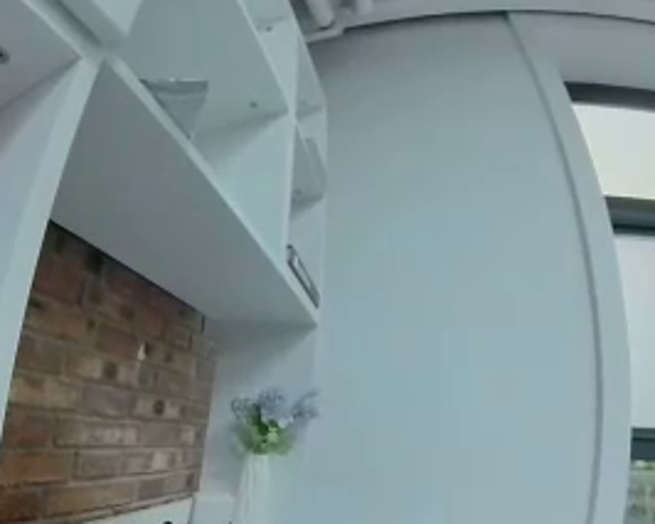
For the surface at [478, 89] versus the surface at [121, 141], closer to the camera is the surface at [121, 141].
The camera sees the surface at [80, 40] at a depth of 197 millimetres.
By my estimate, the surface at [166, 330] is 747 millimetres from the camera.
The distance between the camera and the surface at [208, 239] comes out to 482 millimetres.
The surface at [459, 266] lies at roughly 1160 millimetres from the camera.
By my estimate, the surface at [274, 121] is 697 millimetres from the camera.
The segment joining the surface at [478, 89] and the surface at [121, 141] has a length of 1462 millimetres.
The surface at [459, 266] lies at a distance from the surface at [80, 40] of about 1113 millimetres.
